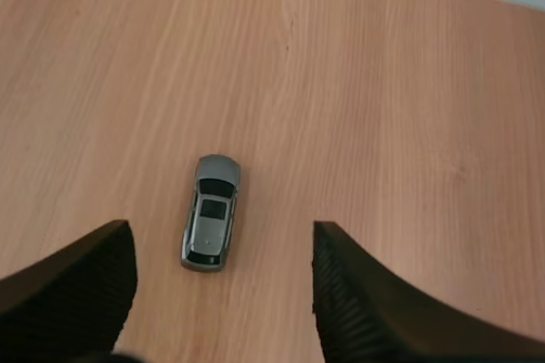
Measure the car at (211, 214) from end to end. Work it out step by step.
True size ≈ 6.6 cm
Opposite edges: (201, 270), (222, 154)
Size in the image = √((222 − 201)² + (270 − 154)²) = 118 px
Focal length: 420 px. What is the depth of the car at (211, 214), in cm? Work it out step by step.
Depth = focal length × true size ÷ size in the image = 420 × 6.6 ÷ 118 = 23.5 cm
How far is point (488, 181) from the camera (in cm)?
28.8
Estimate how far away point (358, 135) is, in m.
0.284
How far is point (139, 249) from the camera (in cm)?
23.6
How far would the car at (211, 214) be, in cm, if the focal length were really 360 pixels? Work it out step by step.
Depth = focal length × true size ÷ size in the image = 360 × 6.6 ÷ 118 = 20.1 cm
